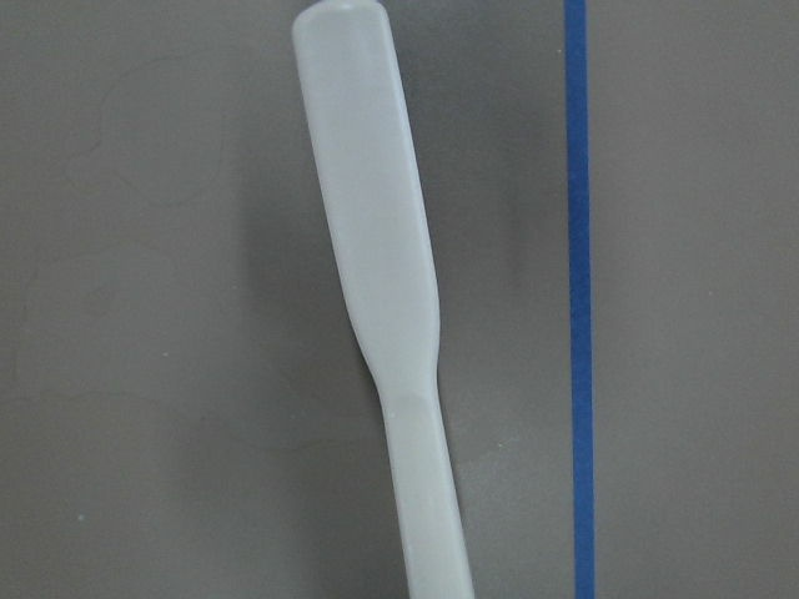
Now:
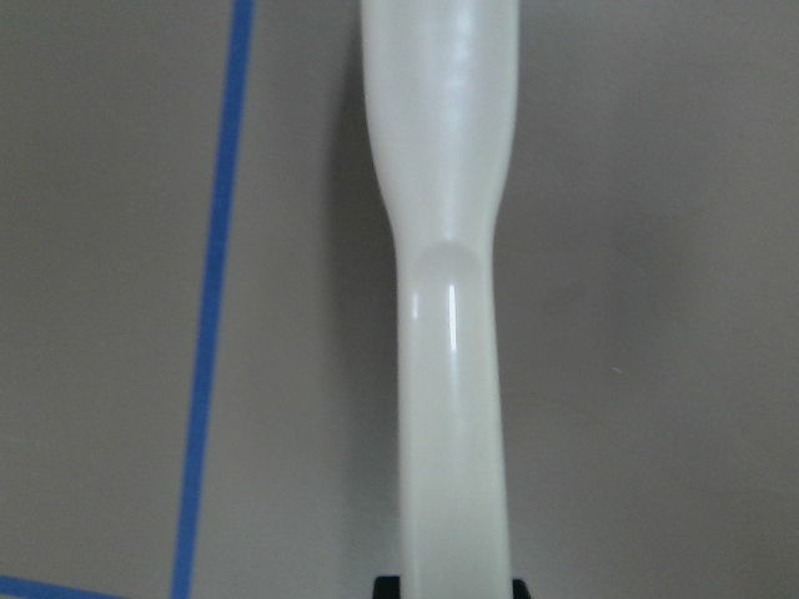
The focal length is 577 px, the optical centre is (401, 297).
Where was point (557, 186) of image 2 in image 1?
[79, 198]
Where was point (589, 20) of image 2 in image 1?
[69, 39]
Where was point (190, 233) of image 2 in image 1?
out of view
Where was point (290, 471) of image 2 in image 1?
out of view
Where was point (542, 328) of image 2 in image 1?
[101, 333]
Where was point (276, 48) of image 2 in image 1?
out of view
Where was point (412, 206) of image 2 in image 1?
moved
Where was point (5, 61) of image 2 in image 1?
out of view
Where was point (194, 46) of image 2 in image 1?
out of view
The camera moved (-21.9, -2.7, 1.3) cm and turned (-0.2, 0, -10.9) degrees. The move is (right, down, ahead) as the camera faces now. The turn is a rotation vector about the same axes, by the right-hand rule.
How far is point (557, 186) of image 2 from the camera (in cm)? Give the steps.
In image 1: (79, 198)
Lens distortion: small
With the camera's turn undone = (79, 198) rotated by (0.2, 0, 10.9) degrees = (103, 137)
Parallax in x = 103 - 557 = -454 px
Pixels from centre = 103 - 401 = -298 px
Depth = (focal length * move right - pixels from centre * move ahead) / parallax = (577 * (-21.9) - (-298) * 1.3) / (-454) = (-12636.3 - (-387.4)) / (-454) = -12248.9 / (-454) = 27.0 cm
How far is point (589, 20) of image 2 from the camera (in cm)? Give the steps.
In image 1: (69, 39)
Lens distortion: small
With the camera's turn undone = (69, 39) rotated by (0.2, 0, 10.9) degrees = (123, -22)
Parallax in x = 123 - 589 = -466 px
Pixels from centre = 123 - 401 = -278 px
Depth = (focal length * move right - pixels from centre * move ahead) / parallax = (577 * (-21.9) - (-278) * 1.3) / (-466) = (-12636.3 - (-361.4)) / (-466) = -12274.9 / (-466) = 26.3 cm
